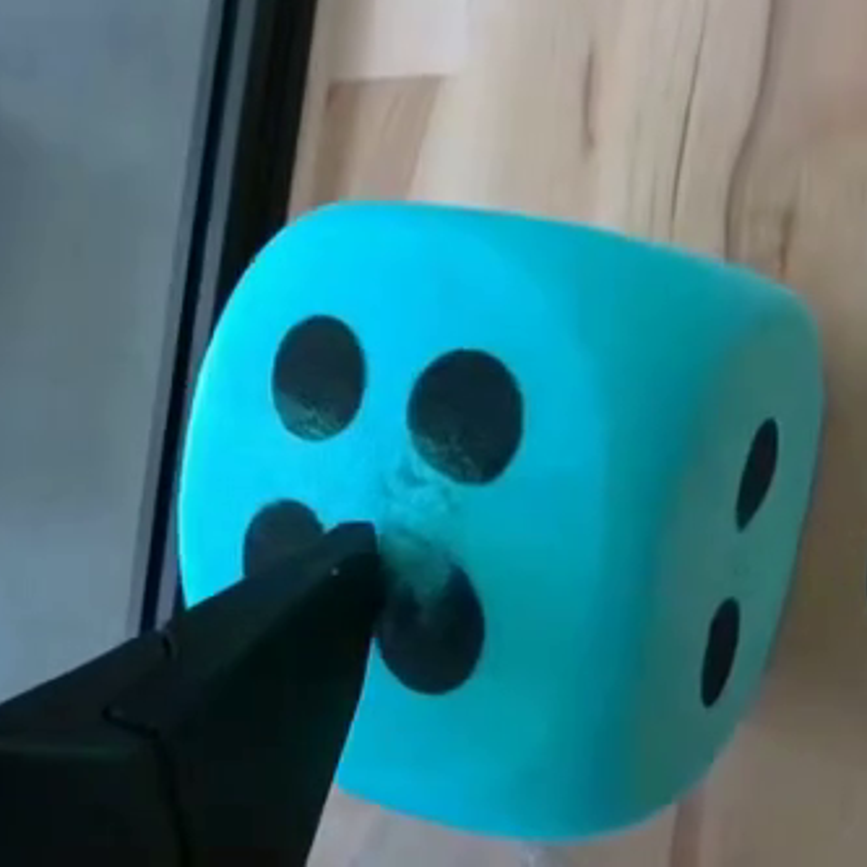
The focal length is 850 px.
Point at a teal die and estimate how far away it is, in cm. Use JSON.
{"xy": [522, 386], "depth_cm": 9.8}
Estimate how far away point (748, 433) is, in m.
0.117
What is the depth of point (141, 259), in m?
1.679
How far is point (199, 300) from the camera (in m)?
0.225
